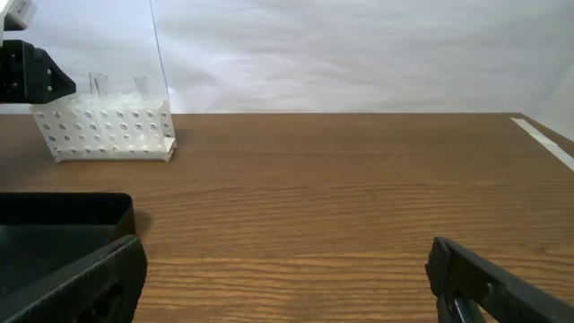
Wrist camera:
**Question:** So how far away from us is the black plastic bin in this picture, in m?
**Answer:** 0.317

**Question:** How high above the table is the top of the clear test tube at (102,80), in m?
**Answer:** 0.114

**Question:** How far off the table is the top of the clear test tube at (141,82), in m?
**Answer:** 0.108

